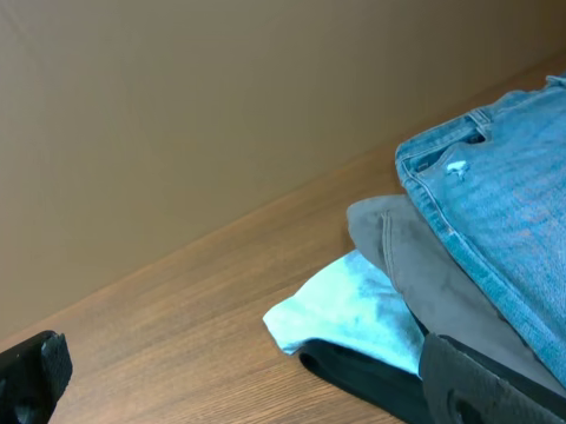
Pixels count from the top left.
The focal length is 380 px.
A person stands in front of the camera, facing it. Which of their hands, right or left, is farther from the jeans seen at column 512, row 172?
right

Which direction, right or left, would you tug the jeans seen at column 512, row 172 to get it nearer the middle of the image?
left

